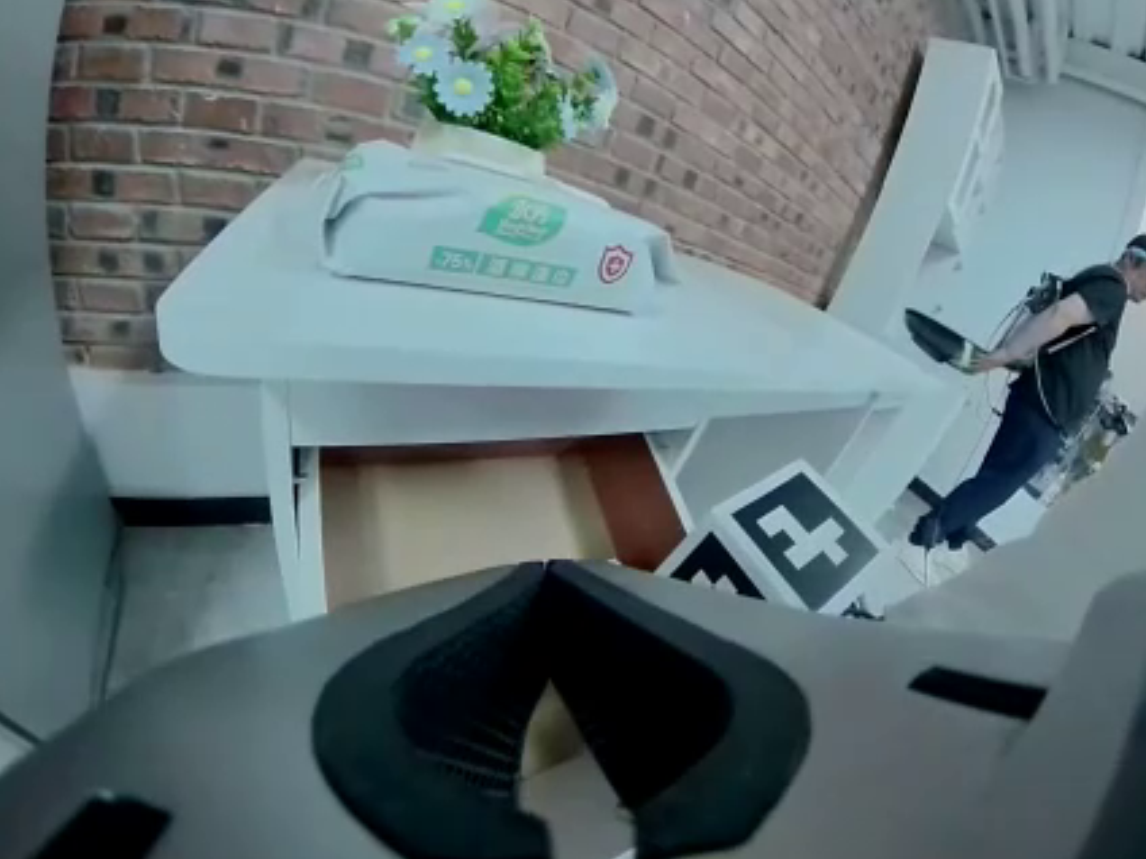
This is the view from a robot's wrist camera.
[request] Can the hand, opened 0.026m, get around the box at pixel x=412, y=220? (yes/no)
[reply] No
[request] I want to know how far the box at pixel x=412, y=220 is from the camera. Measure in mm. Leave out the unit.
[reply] 142
